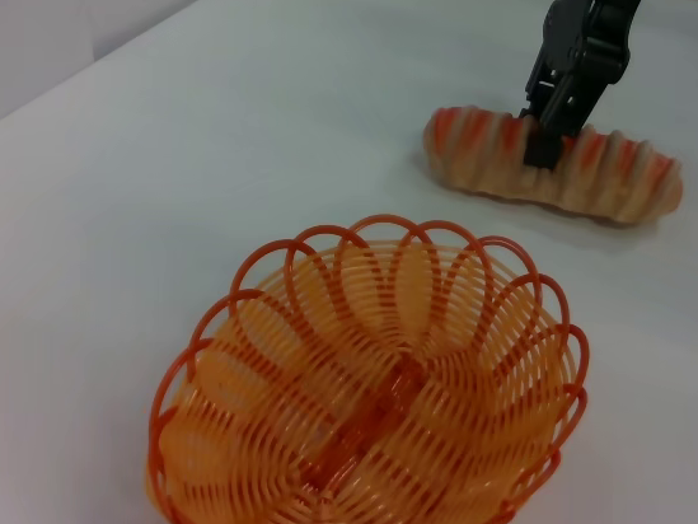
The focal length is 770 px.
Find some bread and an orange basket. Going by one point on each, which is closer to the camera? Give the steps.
Bread: pixel (607, 176), depth ≈ 40.1 cm
Orange basket: pixel (389, 389), depth ≈ 30.8 cm
Depths: 30.8 < 40.1
Closer: orange basket
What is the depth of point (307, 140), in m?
0.474
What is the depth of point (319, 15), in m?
0.623
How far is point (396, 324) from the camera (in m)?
0.331
